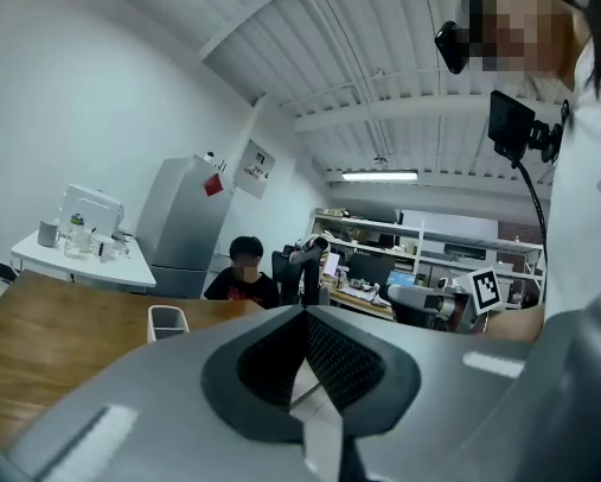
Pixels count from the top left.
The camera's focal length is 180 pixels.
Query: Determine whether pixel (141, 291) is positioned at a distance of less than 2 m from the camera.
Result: yes
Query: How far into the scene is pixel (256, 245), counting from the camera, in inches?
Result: approximately 46.4 in
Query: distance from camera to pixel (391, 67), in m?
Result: approximately 1.145 m
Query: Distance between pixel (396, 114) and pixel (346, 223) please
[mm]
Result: approximately 2141 mm
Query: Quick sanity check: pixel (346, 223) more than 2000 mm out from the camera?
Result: yes
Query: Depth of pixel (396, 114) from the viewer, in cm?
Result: approximately 156.7 cm
